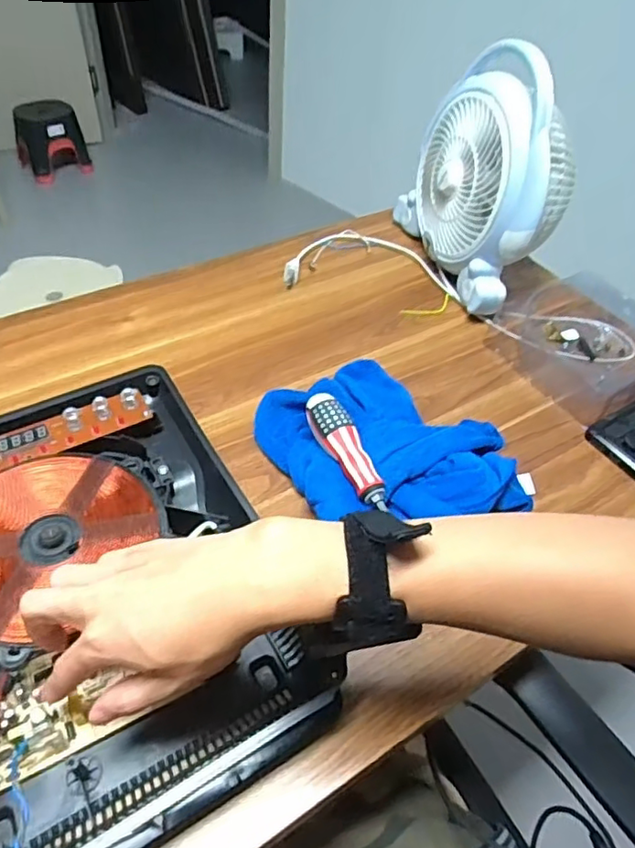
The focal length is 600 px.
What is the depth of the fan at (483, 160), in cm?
74.2
